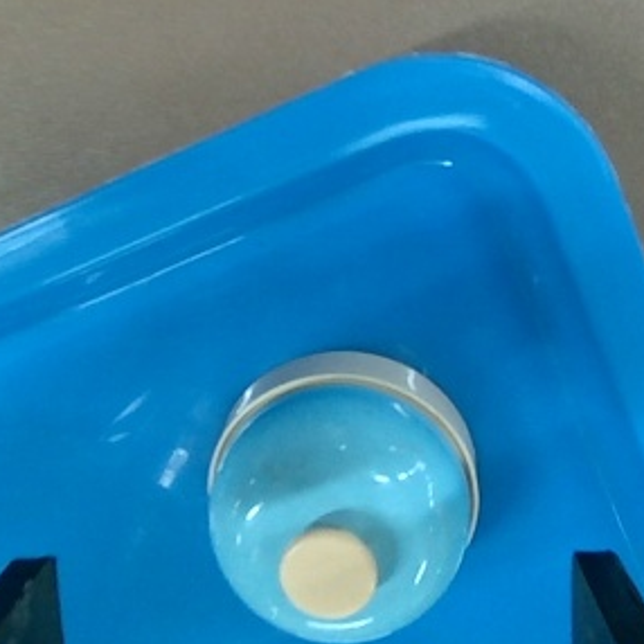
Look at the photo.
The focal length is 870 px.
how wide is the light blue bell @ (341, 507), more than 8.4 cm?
No
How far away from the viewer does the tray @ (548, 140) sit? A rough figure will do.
Approx. 16 cm
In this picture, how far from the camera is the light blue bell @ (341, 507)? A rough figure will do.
Approx. 18 cm
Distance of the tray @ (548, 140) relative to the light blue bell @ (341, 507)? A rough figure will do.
Approx. 8 cm
